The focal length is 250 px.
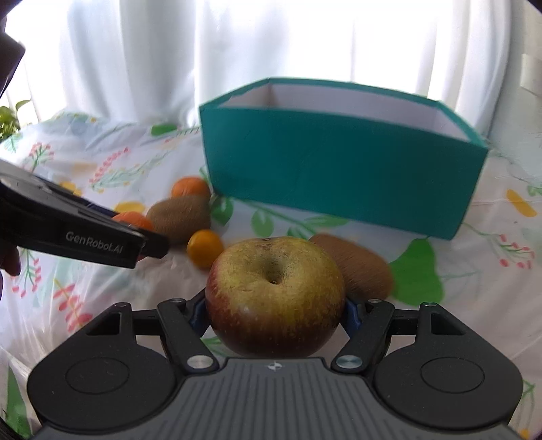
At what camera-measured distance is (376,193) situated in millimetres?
220

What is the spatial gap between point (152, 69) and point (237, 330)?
0.516 meters

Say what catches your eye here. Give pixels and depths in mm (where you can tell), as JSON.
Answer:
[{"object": "red-yellow apple", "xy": [275, 301], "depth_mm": 93}, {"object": "green plant", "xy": [8, 118]}]

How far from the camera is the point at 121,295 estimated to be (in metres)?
0.183

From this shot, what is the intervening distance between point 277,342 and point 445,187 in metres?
0.200

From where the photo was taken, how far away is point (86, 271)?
0.202 metres

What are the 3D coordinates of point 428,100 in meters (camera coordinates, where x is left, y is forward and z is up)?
(-0.235, 0.297, 0.195)

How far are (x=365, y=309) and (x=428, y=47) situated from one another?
544 millimetres

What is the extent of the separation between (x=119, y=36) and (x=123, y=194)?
34.3 cm

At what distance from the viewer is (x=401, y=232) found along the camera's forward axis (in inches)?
9.25

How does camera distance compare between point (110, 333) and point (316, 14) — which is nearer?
point (110, 333)

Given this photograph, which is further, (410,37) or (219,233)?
(410,37)

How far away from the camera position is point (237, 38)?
0.365 metres

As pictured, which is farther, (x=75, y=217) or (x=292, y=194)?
(x=292, y=194)

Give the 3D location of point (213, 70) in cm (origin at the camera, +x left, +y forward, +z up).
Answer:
(11.5, 40.4, 30.0)

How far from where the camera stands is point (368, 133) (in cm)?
18.5

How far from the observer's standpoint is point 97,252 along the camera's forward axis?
0.090 metres

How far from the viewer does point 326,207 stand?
252 mm
